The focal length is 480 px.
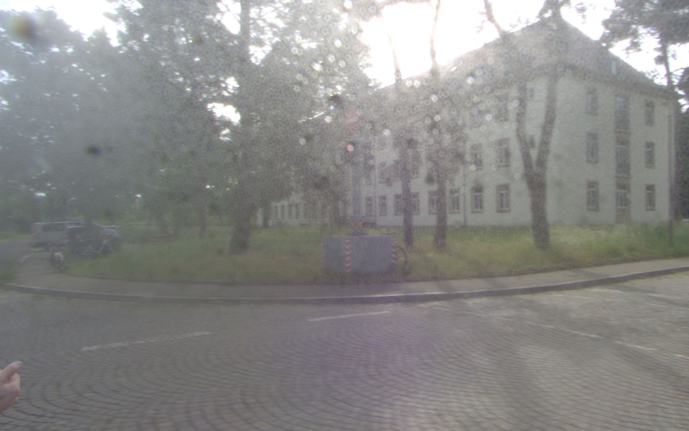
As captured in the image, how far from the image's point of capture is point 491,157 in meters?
39.0

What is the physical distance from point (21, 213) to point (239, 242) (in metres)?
77.9

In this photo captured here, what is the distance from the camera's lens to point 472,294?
10031mm

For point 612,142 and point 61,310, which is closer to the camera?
point 61,310

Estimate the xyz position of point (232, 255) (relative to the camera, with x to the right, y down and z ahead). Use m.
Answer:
(-3.80, 1.31, 17.06)

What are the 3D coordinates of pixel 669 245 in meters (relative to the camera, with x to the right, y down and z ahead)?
(12.01, 1.08, 16.78)

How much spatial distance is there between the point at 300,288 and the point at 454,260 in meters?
5.19

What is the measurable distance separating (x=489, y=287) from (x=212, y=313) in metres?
5.91

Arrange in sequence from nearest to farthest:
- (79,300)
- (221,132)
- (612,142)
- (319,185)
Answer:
(79,300) → (221,132) → (319,185) → (612,142)

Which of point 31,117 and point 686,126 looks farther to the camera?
point 31,117

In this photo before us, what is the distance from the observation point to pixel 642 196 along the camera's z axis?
38482 mm

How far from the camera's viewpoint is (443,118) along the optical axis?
14.9 m

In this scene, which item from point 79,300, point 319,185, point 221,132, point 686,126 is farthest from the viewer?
point 686,126

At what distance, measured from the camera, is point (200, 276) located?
12.8m

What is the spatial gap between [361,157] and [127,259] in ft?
28.5

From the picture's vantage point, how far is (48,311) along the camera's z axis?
9333mm

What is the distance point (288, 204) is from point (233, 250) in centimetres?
5886

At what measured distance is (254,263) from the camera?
15.5 metres

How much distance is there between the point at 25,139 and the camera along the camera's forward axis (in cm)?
2891

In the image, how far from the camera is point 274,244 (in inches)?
792

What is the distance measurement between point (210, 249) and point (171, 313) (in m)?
9.91

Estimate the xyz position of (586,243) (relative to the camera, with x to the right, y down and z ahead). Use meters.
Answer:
(8.09, 0.88, 15.39)

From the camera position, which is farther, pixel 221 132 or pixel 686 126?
pixel 686 126
